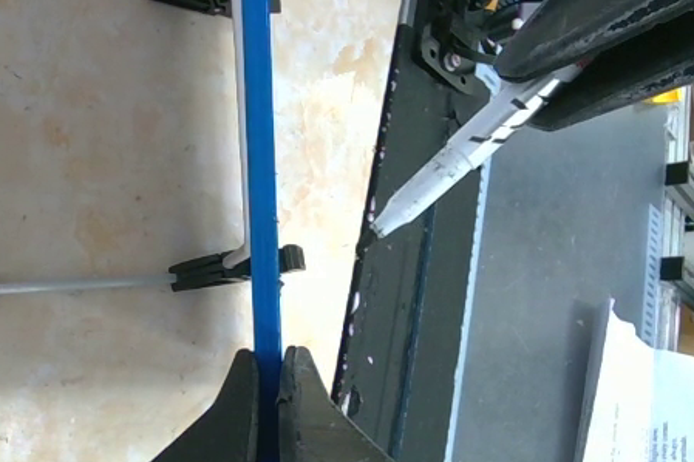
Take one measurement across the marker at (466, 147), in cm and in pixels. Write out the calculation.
Physical size ~ 5.4 cm
Edge pixels: (374, 234), (539, 79)
Apparent size = sqrt((539 - 374)**2 + (234 - 79)**2) = 226 px
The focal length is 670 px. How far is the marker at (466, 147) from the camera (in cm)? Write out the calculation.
Distance from the camera = focal length * physical size / apparent size = 670 * 5.4 / 226 = 16.0 cm
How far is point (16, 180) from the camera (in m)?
0.286
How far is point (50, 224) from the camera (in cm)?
29.6
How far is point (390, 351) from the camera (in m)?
0.449
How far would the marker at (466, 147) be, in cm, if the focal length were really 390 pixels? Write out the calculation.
Distance from the camera = focal length * physical size / apparent size = 390 * 5.4 / 226 = 9.3 cm
